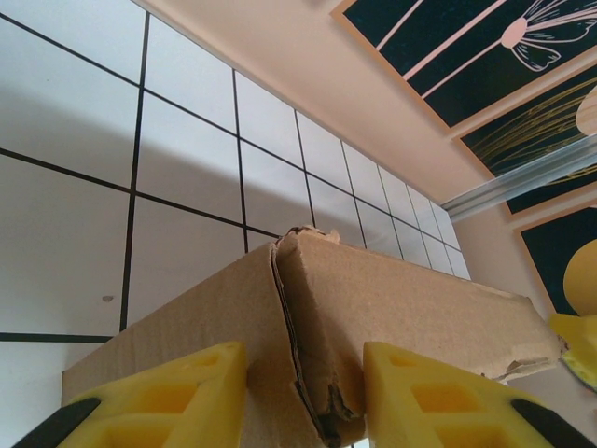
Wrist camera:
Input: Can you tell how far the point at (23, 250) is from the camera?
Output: 0.193 m.
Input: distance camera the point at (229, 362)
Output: 0.078 m.
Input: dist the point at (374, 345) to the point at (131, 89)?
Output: 0.286 m.
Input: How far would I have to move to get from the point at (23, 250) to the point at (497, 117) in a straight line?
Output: 0.671 m.
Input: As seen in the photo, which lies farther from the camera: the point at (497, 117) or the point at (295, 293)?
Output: The point at (497, 117).
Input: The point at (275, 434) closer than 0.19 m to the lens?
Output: Yes.
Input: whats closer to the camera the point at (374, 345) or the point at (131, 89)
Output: The point at (374, 345).
